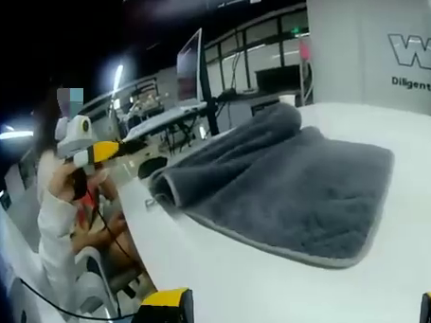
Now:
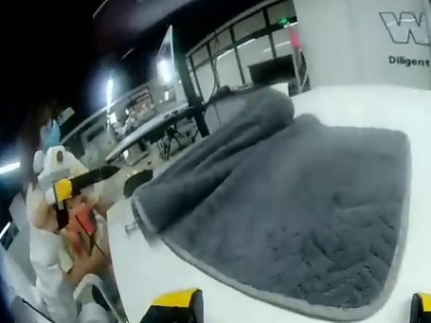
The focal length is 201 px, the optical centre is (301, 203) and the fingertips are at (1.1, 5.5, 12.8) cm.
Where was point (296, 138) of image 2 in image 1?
[301, 146]
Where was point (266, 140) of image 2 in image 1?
[277, 145]
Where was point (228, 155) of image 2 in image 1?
[245, 153]
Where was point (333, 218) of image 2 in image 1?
[328, 205]
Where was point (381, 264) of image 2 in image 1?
[361, 235]
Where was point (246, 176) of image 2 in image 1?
[261, 171]
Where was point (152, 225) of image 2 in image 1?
[179, 200]
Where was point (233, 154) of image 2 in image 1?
[249, 153]
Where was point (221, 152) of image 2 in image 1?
[238, 149]
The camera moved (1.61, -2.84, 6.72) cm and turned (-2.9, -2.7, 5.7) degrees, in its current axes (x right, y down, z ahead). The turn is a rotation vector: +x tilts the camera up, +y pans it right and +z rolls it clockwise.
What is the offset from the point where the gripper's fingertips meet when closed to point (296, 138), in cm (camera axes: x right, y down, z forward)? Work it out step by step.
Same point in image 1: (301, 146)
Lens distortion: small
Without the rotation = (301, 146) rotated by (2.9, 2.7, -5.7) degrees = (304, 135)
Parallax in x = 304 - 296 = 8 px, too small to triangulate
Depth by eye: about 33.3 cm
Right of the camera: about -0.9 cm
Down from the camera: about -11.1 cm
Offset = (right, down, depth) - fingertips = (-0.9, -11.1, 33.3) - (1.1, 5.5, 12.8) = (-2.0, -16.6, 20.5) cm
Would closing now pinch that exact spot? no
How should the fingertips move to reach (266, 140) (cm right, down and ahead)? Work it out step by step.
Same point in image 1: (277, 145)
Lens distortion: small
Without the rotation = (277, 145) rotated by (2.9, 2.7, -5.7) degrees = (280, 136)
Parallax in x = 280 - 266 = 14 px
Pixels from centre = 280 - 301 = -21 px
Depth = (focal length * move right - pixels from centre * move ahead) / parallax = (201 * 1.61 - (-21) * 6.72) / 14 = (323.61 - (-141.12)) / 14 = 464.73 / 14 = 33.2 cm
Right of the camera: about -6.0 cm
Down from the camera: about -10.8 cm
Offset = (right, down, depth) - fingertips = (-6.0, -10.8, 33.2) - (1.1, 5.5, 12.8) = (-7.1, -16.3, 20.4) cm
Would closing now pinch that exact spot? no
